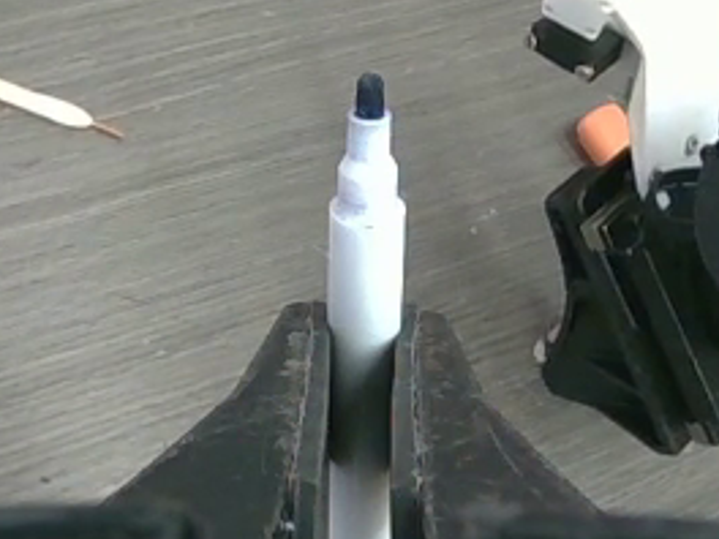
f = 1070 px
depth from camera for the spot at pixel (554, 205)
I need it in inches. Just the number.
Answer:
13.2
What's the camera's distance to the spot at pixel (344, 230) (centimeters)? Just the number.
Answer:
12.4
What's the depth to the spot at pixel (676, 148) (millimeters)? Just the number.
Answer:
301
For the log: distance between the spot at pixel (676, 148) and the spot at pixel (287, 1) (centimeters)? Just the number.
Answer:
21.9
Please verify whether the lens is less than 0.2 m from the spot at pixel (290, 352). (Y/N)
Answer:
Y.
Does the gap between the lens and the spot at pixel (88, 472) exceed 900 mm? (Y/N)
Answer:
N.
